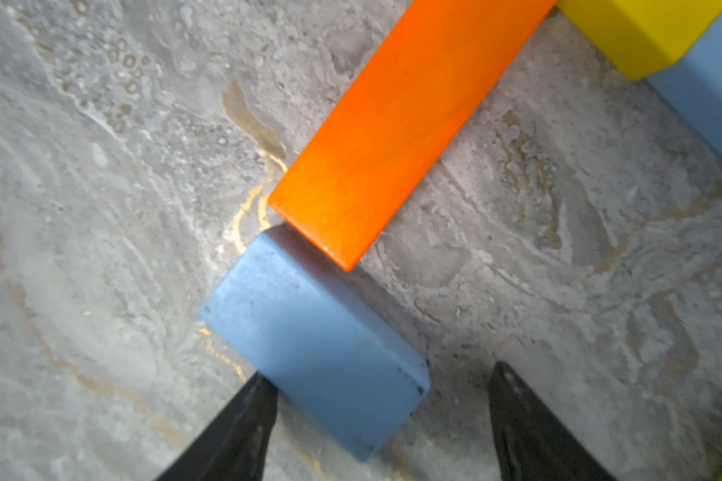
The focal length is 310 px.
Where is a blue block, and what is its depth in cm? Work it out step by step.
Location: (283, 309)
Opposite edges: (236, 263), (406, 417)
Size in the image = √((406 − 236)² + (417 − 263)²) = 229 px
True size ≈ 5.9 cm
Distance = focal length × true size / size in the image = 310 × 5.9 / 229 = 8.0 cm
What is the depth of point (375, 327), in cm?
8.6
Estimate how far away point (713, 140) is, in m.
0.09
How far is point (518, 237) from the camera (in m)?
0.10
